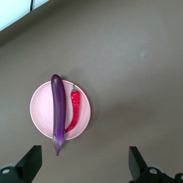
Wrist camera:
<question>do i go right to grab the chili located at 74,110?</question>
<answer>Nope</answer>
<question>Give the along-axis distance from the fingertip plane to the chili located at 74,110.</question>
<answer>About 0.303 m along the axis.</answer>
